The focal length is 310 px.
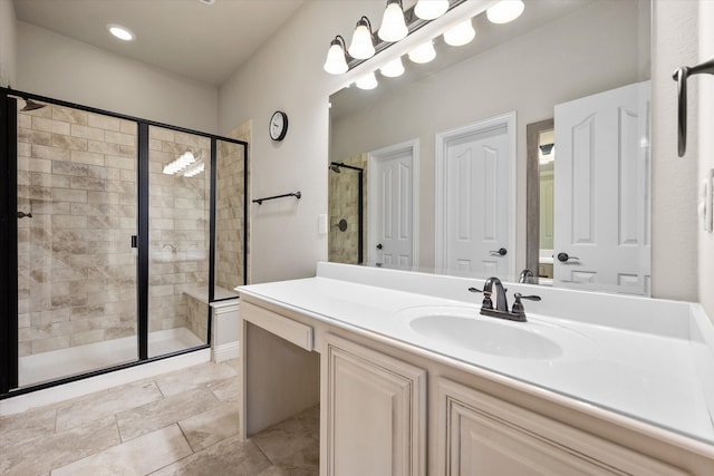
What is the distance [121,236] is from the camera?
7.97 ft

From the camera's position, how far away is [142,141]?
2289 millimetres

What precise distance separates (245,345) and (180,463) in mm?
550

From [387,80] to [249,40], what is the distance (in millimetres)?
1632

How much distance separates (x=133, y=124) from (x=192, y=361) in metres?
1.87

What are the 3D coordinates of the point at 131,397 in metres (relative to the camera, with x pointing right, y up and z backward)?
(-1.41, -0.99, -1.92)

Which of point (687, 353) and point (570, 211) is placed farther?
point (570, 211)

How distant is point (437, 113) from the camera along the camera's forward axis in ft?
4.55

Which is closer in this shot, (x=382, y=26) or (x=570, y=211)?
(x=570, y=211)

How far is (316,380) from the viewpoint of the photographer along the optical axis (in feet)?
6.11

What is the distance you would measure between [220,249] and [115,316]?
0.96m

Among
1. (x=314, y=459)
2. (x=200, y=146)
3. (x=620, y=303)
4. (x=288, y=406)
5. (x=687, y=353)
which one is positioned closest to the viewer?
(x=687, y=353)

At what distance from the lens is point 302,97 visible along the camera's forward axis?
7.00 ft

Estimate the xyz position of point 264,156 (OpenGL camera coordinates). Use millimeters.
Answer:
(-765, 677, -2562)

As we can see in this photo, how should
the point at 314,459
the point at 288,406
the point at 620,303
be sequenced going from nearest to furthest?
the point at 620,303 < the point at 314,459 < the point at 288,406

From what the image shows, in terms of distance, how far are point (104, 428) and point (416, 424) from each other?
5.81 ft

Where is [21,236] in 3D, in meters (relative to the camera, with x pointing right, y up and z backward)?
(-2.35, 0.01, -2.16)

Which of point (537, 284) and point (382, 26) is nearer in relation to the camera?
point (537, 284)

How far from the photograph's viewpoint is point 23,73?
2.34 meters

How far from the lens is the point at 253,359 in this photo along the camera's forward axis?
1549 mm

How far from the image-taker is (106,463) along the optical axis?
1359 millimetres

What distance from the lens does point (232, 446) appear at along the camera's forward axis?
1.49m

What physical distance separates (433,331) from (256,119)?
7.93 ft
